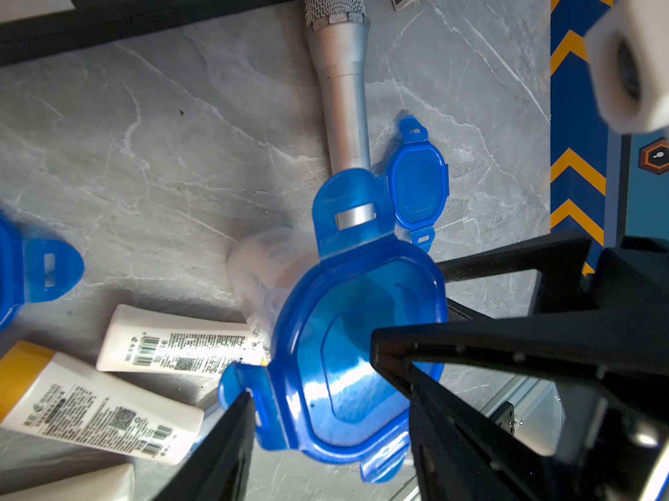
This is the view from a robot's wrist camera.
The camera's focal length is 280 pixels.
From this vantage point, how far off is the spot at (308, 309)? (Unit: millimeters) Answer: 93 millimeters
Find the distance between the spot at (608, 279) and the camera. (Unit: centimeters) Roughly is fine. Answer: 10 centimeters
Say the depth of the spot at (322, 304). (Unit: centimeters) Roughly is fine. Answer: 10 centimeters
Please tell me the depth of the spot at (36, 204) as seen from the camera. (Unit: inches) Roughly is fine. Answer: 6 inches
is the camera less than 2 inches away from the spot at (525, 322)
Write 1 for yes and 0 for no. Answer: 0
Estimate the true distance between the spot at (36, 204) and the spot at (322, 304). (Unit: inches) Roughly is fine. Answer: 7 inches
